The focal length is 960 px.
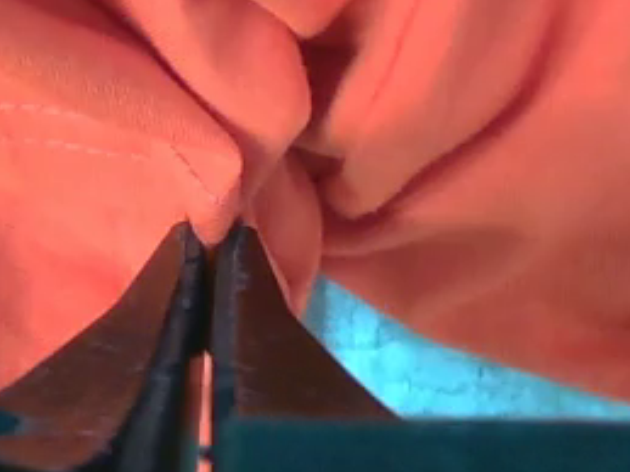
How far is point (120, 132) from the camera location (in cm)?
12.6

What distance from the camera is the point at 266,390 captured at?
0.086m

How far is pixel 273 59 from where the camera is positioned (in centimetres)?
12.2

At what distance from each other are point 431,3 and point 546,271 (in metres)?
0.051

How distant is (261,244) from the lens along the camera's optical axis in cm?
13.5

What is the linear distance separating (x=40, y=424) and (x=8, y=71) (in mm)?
56

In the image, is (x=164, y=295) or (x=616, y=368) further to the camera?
(x=616, y=368)

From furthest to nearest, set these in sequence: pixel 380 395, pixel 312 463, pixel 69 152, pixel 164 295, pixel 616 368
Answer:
pixel 380 395, pixel 616 368, pixel 69 152, pixel 164 295, pixel 312 463

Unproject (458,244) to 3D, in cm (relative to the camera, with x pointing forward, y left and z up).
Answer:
(15.0, -2.2, -0.1)

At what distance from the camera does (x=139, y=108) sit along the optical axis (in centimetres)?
12.1

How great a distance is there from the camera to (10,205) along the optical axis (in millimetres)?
162

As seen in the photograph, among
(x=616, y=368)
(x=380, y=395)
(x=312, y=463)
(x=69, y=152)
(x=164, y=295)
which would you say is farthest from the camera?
(x=380, y=395)

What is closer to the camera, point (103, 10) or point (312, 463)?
point (312, 463)

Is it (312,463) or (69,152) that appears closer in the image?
(312,463)

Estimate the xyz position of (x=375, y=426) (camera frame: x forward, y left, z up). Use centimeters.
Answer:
(3.5, -0.2, -0.7)

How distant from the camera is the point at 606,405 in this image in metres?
0.170

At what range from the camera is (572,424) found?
0.116 ft

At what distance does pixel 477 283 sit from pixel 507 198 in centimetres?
1.9

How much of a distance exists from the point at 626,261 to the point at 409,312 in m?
0.035

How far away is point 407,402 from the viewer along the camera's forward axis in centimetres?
18.0

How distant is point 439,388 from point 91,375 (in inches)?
3.91

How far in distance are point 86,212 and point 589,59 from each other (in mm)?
80

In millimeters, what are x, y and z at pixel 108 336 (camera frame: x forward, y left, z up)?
(99, 21, -10)
